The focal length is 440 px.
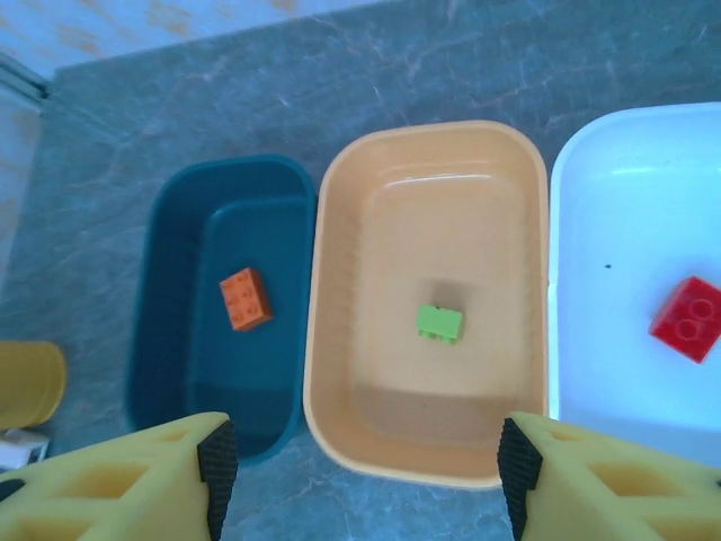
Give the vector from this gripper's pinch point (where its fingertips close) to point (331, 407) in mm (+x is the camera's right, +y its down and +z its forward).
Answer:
(-25, 70, 237)

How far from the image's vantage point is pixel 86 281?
1.622ft

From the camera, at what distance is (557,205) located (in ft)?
0.916

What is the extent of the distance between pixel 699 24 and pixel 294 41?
36.5 centimetres

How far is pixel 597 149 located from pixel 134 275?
452mm

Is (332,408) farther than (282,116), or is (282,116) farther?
(282,116)

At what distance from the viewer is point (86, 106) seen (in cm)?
56.2

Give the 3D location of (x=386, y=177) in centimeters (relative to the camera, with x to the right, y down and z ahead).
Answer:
(1.9, -7.6, 37.6)

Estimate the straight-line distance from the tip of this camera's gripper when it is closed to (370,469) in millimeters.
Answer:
214

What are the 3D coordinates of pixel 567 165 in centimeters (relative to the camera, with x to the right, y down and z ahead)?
(13.3, -6.7, 28.7)

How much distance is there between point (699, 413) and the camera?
0.284 m

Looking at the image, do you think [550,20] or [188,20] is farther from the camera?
[188,20]

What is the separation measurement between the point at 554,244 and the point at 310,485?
269 millimetres

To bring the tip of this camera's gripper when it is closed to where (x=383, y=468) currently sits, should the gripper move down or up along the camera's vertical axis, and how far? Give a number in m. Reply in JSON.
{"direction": "down", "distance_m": 0.095}

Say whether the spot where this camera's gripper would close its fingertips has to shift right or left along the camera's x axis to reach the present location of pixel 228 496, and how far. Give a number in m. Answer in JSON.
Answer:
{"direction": "left", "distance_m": 0.028}

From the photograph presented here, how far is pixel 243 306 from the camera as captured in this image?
0.394 meters

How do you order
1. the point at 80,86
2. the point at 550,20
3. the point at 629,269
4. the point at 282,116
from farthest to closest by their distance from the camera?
the point at 80,86 > the point at 282,116 > the point at 550,20 > the point at 629,269

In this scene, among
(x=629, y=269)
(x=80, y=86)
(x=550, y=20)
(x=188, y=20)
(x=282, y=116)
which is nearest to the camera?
(x=629, y=269)

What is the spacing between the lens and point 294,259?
409 mm

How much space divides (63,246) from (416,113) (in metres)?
0.437

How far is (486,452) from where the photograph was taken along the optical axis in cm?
31.7

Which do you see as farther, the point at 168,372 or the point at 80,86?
the point at 80,86

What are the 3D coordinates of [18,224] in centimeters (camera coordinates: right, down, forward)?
(-44.1, -5.3, 55.5)

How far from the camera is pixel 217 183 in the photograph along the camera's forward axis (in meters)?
0.409

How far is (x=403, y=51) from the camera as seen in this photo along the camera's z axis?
42.4 cm

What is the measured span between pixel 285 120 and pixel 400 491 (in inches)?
14.20
